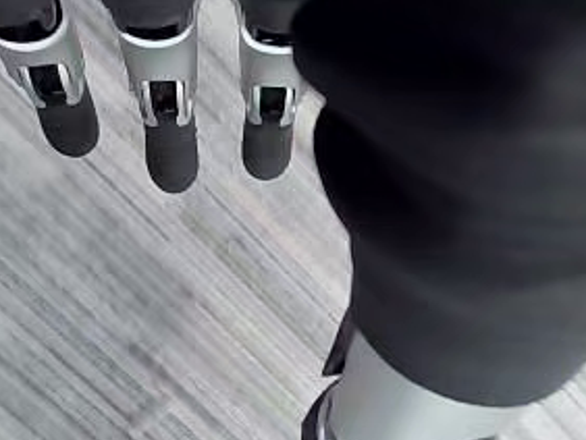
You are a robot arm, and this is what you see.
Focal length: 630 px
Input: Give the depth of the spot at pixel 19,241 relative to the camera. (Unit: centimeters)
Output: around 52.3 centimetres
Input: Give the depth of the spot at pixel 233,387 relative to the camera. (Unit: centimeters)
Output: around 59.0 centimetres
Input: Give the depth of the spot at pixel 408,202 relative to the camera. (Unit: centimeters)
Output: around 6.9 centimetres
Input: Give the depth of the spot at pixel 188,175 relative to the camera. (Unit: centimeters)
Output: around 19.9 centimetres
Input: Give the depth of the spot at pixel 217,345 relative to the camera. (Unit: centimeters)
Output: around 58.6 centimetres
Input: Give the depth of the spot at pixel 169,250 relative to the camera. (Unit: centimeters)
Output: around 57.5 centimetres
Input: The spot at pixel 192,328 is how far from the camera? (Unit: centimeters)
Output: around 57.8 centimetres
